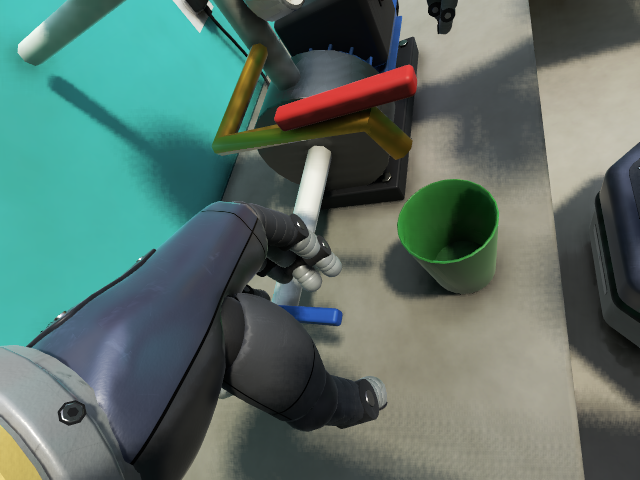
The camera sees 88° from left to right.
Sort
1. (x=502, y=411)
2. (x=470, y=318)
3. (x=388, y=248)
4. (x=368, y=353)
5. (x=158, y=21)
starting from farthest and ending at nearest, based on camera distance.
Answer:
1. (x=158, y=21)
2. (x=388, y=248)
3. (x=368, y=353)
4. (x=470, y=318)
5. (x=502, y=411)

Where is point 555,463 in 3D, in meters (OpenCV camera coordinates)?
(0.174, 0.166, 0.246)

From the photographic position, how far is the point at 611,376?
619 mm

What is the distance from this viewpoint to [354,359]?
0.355m

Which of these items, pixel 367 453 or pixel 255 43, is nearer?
pixel 255 43

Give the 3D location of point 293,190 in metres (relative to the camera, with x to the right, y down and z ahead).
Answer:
(-0.042, -0.078, 0.526)

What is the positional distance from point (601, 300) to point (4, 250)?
929 mm

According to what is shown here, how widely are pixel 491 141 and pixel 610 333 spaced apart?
535mm

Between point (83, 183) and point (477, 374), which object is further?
point (83, 183)

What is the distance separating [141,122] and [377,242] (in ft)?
1.273

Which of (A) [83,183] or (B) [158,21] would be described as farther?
(B) [158,21]

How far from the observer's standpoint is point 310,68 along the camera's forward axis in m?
0.328

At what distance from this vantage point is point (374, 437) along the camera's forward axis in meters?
0.312

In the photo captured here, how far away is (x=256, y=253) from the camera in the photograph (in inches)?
4.84

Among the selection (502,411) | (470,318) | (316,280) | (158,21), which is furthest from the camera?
(158,21)

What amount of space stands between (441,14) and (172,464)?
0.405 metres

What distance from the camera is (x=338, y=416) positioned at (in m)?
0.123

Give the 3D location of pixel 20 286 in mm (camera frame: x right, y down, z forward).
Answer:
(-327, 51, 362)

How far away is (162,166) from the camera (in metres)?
0.516

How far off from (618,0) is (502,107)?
101.6cm

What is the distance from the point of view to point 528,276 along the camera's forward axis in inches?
12.20

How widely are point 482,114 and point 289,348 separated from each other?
426mm

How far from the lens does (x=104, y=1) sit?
28.1cm
